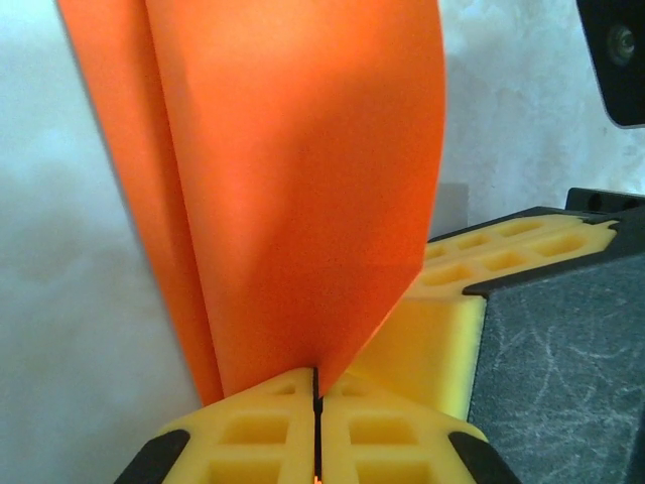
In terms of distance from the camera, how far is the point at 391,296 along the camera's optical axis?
8.4 cm

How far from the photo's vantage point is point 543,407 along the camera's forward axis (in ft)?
0.234

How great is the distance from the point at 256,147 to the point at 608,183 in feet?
0.690

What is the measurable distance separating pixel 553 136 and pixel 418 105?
0.368 feet

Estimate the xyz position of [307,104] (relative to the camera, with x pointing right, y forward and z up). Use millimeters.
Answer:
(-2, 76, 27)

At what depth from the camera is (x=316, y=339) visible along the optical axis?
86 millimetres

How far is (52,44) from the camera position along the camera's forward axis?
6.1 cm

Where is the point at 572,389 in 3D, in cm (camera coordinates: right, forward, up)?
(4.6, 7.0, -2.6)

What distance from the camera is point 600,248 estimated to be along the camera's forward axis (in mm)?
73

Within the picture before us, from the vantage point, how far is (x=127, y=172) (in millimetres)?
68

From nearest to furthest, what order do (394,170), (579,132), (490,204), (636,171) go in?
(394,170)
(490,204)
(579,132)
(636,171)

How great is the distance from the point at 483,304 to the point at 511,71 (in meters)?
0.105

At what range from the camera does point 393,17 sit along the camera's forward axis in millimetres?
78

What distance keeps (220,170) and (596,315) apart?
0.071 metres

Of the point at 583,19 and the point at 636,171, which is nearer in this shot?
the point at 583,19

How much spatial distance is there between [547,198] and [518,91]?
50 millimetres

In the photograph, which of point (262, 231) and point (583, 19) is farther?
point (583, 19)

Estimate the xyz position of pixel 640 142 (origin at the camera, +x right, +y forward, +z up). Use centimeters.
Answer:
(18.5, 22.4, 5.9)

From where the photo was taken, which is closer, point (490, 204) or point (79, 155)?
point (79, 155)

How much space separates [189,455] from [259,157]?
0.166ft

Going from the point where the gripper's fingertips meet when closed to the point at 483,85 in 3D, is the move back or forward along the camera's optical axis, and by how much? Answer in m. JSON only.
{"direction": "forward", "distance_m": 0.034}

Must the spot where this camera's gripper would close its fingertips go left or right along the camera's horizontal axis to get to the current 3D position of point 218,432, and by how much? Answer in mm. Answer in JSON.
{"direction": "left", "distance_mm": 17}

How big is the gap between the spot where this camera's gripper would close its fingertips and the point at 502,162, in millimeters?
104

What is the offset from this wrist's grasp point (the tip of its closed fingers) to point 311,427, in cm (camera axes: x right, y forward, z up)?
(-0.1, -2.9, 0.4)

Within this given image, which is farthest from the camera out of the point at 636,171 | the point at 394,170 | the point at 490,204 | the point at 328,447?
the point at 636,171

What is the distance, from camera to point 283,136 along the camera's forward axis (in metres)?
0.076

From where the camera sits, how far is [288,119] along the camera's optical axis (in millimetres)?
75
